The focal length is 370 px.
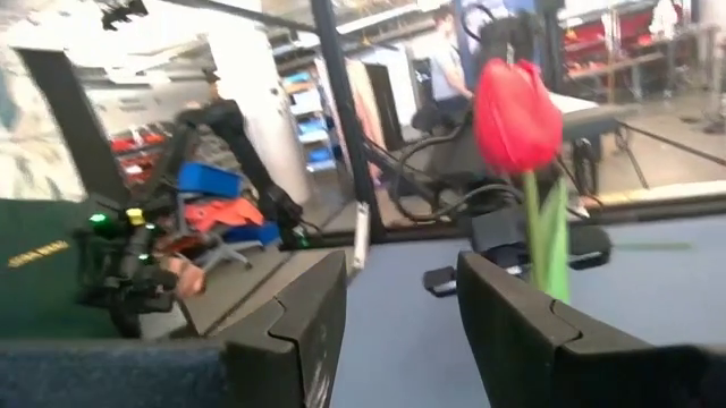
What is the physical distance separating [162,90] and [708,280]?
14.457ft

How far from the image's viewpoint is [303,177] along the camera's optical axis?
15.103 feet

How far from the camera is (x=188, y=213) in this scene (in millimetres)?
3072

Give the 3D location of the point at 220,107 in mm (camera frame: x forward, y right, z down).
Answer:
(819, -331, -222)

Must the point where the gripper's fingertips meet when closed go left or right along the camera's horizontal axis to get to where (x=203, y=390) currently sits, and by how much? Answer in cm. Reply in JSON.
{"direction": "left", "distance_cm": 2.6}

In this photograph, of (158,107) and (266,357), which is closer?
(266,357)

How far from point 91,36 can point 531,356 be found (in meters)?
4.459

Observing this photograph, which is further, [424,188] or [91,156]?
[91,156]

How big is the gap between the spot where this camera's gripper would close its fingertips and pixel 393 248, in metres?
0.731

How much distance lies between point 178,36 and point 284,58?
1173 millimetres

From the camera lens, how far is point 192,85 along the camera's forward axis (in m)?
3.959

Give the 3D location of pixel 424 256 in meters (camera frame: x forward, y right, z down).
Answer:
(0.759, 0.117, 0.104)

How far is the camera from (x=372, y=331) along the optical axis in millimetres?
558

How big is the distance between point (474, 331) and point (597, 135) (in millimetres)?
1197

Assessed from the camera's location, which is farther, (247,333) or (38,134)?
(38,134)

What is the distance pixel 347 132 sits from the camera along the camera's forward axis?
79.5 cm

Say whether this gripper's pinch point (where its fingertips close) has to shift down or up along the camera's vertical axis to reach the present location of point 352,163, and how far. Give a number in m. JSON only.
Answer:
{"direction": "up", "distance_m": 0.113}

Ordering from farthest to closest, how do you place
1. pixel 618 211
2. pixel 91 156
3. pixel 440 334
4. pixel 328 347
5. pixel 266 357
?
pixel 91 156
pixel 618 211
pixel 440 334
pixel 328 347
pixel 266 357

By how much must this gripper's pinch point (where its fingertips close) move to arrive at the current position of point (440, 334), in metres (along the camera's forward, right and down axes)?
(0.407, 0.092, 0.163)

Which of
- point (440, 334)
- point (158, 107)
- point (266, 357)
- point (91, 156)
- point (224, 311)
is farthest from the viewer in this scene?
point (158, 107)

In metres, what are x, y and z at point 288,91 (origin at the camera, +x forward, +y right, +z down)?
(4.568, -0.993, -1.436)

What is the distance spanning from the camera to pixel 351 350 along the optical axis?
527 mm

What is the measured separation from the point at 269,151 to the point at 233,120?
372.0 cm

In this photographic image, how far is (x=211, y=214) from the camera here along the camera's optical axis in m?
3.129

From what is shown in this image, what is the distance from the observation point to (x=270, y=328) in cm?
6.2

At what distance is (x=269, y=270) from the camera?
120.36 inches

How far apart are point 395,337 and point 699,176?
3337 millimetres
